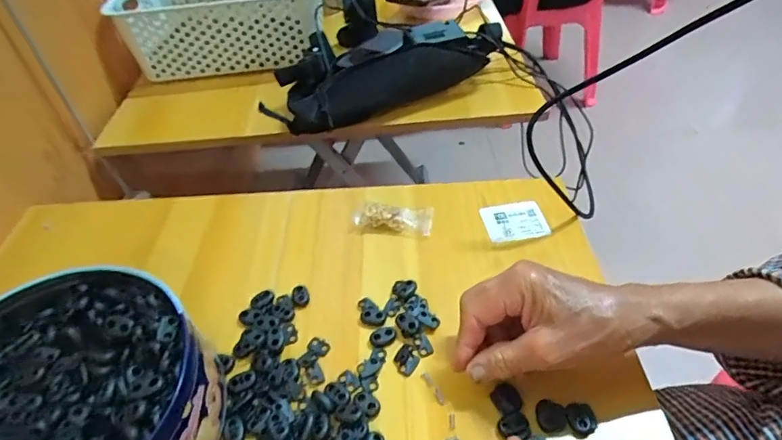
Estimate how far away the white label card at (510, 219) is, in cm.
48.0
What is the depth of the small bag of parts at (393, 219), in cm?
48.3
